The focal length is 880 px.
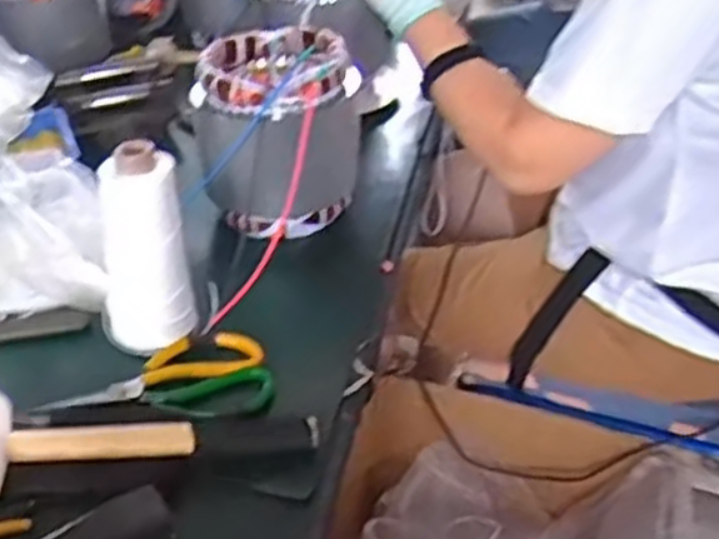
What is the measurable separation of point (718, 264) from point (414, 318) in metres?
0.37

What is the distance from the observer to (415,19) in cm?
106.3

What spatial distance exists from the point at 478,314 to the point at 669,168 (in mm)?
309

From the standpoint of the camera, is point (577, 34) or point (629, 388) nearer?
point (577, 34)

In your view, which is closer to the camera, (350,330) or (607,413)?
(350,330)

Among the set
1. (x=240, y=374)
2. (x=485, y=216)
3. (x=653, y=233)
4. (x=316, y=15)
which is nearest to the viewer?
(x=240, y=374)

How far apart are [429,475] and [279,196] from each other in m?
0.53

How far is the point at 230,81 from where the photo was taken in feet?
2.61

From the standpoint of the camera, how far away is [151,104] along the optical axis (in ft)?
3.58

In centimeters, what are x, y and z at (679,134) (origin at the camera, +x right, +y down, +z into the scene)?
(30.0, -12.8, 93.4)

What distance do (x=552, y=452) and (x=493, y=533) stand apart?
0.422 feet

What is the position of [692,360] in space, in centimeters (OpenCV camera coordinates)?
(36.6, 10.6, 107.8)

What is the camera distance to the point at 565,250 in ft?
3.67

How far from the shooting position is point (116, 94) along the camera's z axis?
108.1 cm

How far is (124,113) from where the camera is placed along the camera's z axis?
106.6 centimetres

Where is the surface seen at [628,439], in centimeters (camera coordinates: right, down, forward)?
(31.6, 20.8, 112.9)

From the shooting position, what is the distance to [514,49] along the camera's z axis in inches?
49.12

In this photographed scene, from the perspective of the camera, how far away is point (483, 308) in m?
1.17

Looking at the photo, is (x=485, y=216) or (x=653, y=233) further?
(x=485, y=216)

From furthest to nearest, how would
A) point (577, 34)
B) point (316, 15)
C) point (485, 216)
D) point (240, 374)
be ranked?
point (485, 216) → point (316, 15) → point (577, 34) → point (240, 374)

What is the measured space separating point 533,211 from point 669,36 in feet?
1.57

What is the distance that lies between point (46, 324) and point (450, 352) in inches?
24.06

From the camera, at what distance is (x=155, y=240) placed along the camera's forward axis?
68.4 centimetres
